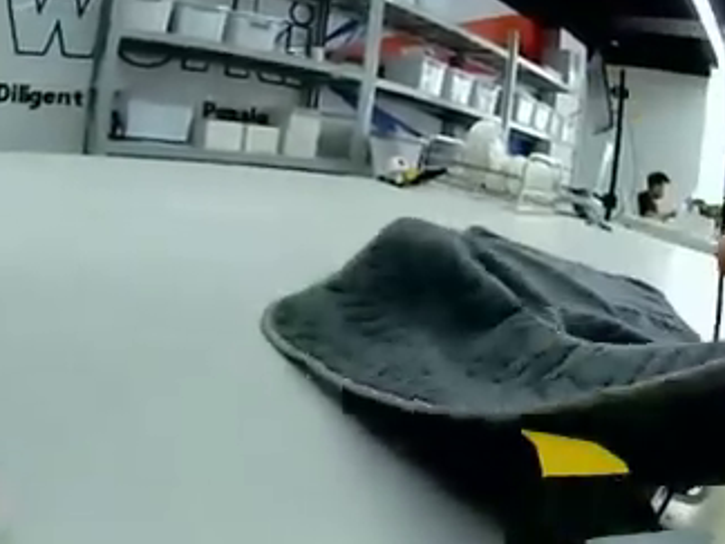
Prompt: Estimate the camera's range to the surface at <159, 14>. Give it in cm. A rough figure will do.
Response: approximately 197 cm

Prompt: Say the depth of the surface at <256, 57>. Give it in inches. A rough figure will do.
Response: approximately 92 in

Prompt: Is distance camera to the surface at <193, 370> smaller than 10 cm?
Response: no

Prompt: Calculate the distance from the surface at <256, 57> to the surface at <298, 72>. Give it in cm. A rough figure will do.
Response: approximately 68 cm

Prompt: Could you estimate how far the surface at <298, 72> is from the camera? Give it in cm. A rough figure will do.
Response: approximately 297 cm

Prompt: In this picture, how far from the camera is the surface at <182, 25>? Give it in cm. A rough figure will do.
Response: approximately 212 cm

